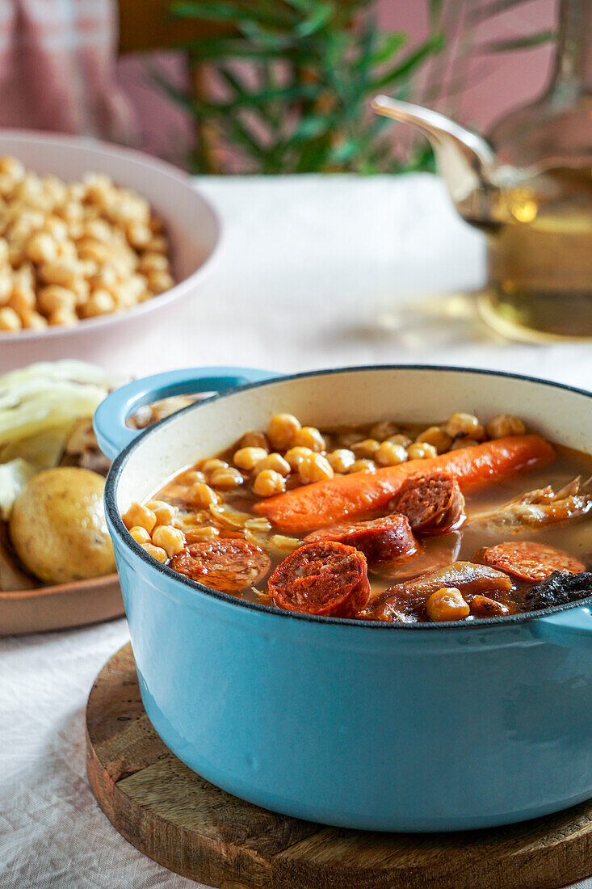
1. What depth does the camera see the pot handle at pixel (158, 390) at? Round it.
About 0.69 m from the camera.
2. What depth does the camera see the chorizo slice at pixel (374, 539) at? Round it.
About 0.61 m from the camera.
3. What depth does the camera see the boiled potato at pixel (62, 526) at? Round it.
About 0.71 m from the camera.
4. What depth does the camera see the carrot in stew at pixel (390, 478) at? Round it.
About 0.68 m from the camera.
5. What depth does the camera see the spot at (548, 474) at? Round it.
About 0.67 m from the camera.
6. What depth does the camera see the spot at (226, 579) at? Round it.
About 0.60 m from the camera.
